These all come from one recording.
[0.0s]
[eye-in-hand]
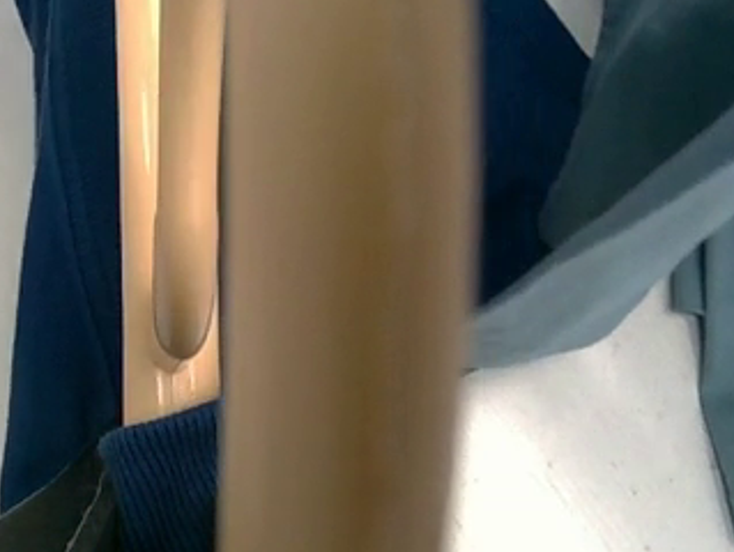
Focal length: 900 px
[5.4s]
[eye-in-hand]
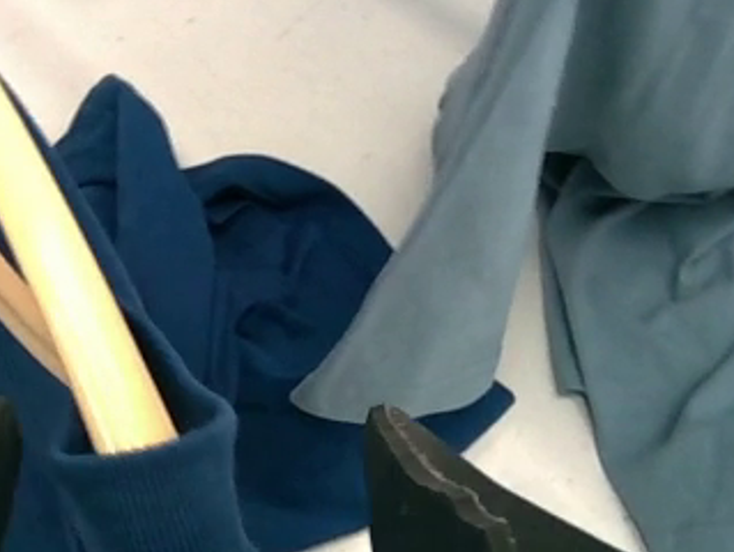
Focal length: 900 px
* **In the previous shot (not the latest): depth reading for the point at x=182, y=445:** 9 centimetres
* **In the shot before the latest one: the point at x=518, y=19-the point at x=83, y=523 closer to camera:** the point at x=83, y=523
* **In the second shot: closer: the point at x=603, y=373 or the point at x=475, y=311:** the point at x=475, y=311
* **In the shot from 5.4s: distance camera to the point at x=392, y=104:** 60 centimetres
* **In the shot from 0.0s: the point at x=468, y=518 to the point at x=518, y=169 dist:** 15 centimetres
